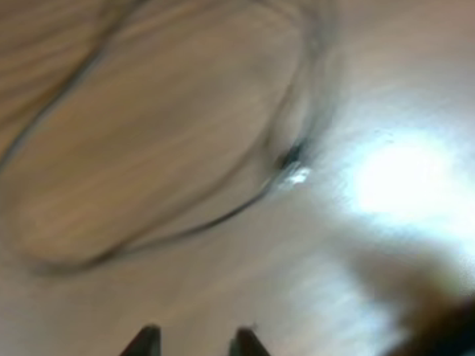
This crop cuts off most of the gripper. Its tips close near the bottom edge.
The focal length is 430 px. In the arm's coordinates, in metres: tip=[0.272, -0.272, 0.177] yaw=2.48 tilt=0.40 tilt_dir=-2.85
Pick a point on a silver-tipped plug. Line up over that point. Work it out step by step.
Silver-tipped plug: pixel (291, 170)
Spot straight below the gripper: (134, 209)
Offset right in the image ~ 0.109 m
Offset up in the image ~ 0.025 m
Image right, in the arm's axes = (cos(yaw), sin(yaw)) = (cos(2.48), sin(2.48)) = (-0.789, 0.614)
Image up, in the arm's axes = (-sin(yaw), cos(yaw)) = (-0.614, -0.789)
Move = offset right * image right + offset up * image up = 0.109 * (-0.789, 0.614) + 0.025 * (-0.614, -0.789) = (-0.101, 0.047) m
Goal = tip + move = (0.272, -0.272) + (-0.101, 0.047) = (0.171, -0.225) m
Length of the move = sqrt((-0.101)**2 + 0.047**2) = 0.111 m
Lined up before moving (within 0.02 m)? 0.111 >= 0.02, so no
